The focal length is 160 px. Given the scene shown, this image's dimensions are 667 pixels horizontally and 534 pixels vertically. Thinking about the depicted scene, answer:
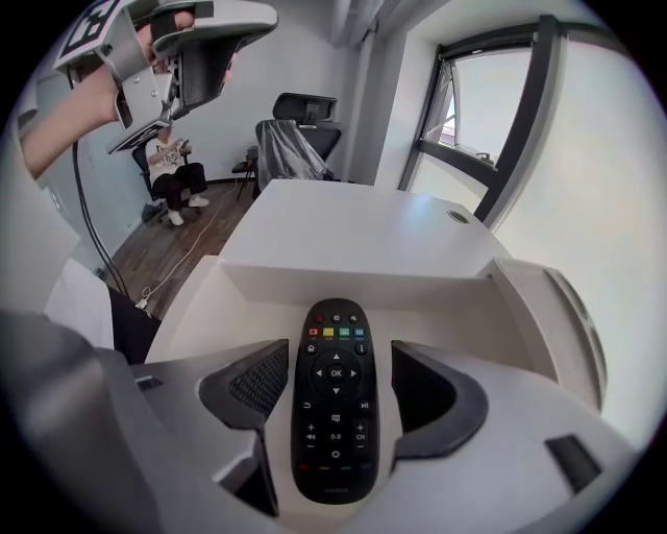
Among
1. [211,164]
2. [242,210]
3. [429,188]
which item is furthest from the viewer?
[211,164]

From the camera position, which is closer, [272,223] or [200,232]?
[272,223]

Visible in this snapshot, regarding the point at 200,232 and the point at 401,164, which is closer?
the point at 401,164

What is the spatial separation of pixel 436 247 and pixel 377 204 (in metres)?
0.151

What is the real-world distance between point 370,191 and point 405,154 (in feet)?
3.883

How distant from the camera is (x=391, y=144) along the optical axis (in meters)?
1.063

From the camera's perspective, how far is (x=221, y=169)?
6.559 ft

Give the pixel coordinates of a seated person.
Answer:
[172,168]

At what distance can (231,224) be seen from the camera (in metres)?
1.476

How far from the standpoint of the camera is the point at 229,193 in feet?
6.329

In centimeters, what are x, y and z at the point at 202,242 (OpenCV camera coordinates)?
(-133.5, -22.5, 128.4)

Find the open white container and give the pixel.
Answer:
(354, 285)

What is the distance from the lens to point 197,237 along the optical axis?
131.9cm

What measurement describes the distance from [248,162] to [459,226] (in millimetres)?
2127

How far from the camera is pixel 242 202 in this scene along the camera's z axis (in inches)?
69.70

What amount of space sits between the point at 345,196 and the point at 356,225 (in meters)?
0.114

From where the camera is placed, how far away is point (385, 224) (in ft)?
0.871

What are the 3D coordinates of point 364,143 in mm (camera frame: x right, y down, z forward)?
(334, -1457, 1590)

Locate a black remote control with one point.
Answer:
(336,397)

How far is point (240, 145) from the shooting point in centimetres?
177.5
